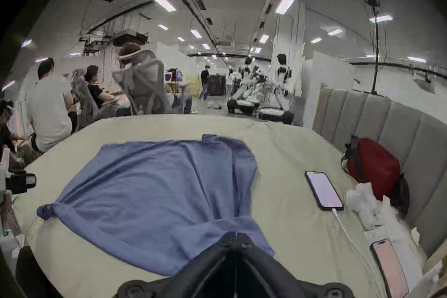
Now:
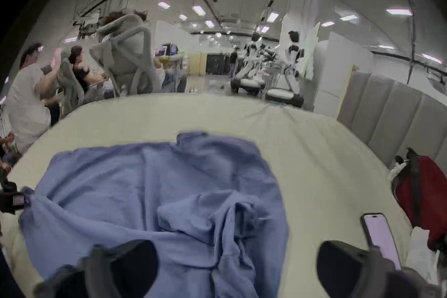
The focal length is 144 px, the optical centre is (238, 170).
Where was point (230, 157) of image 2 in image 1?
[229, 145]
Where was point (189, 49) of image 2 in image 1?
[188, 71]
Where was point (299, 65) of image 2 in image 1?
[288, 85]
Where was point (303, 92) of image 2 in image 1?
[294, 108]
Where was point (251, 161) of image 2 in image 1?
[241, 147]
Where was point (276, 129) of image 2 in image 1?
[257, 135]
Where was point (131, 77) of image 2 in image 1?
[146, 99]
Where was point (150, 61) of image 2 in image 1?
[163, 87]
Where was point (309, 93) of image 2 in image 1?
[299, 109]
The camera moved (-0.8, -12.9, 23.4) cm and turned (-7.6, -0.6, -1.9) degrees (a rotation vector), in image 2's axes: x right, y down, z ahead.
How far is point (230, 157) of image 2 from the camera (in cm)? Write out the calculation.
In image 1: (229, 145)
Lens distortion: small
Corrected for the turn = (229, 145) rotated by (7.6, 0.6, 1.9) degrees = (231, 124)
Parallax in y = 124 − 157 = -33 px
Pixels from centre = 124 − 170 = -46 px
Depth = (focal length × move down − pixels from centre × move ahead) / parallax = (144 × (-12.9) − (-46) × 23.4) / (-33) = (-1857.6 − (-1076.4)) / (-33) = -781.2 / (-33) = 23.7 cm
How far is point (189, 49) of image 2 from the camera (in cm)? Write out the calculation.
In image 1: (188, 71)
Lens distortion: too large to triangulate
Estimated depth ≈ 464.6 cm
